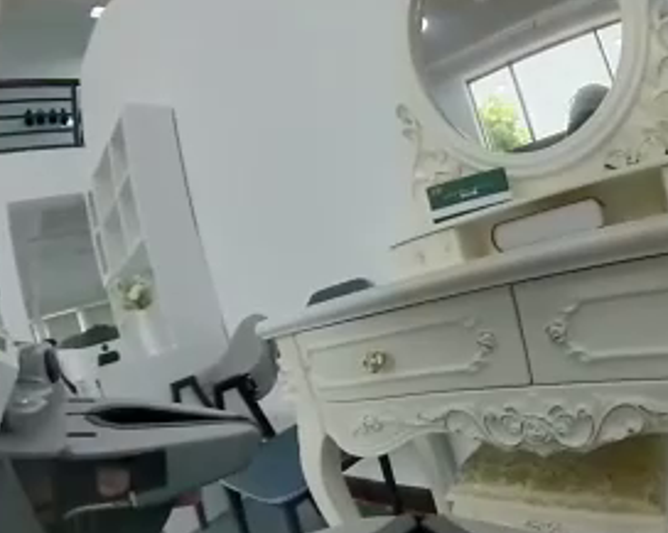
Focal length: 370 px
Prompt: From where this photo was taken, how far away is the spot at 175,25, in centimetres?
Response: 211.7

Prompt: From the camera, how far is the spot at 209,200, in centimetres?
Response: 198.9

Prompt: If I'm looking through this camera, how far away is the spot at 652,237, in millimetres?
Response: 306

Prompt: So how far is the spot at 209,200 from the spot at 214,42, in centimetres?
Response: 78.7

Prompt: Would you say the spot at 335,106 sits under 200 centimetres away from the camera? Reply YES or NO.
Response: YES

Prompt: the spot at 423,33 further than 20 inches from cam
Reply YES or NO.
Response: YES

